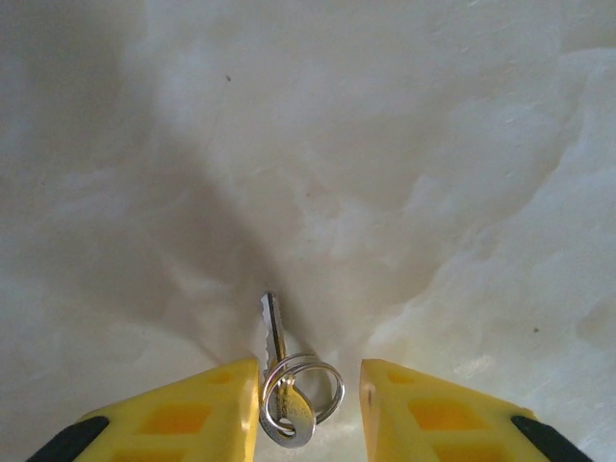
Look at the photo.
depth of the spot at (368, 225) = 94 millimeters.
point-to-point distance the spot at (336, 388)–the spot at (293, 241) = 41 millimeters.
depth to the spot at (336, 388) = 99 millimeters.
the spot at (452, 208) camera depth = 94 millimeters.
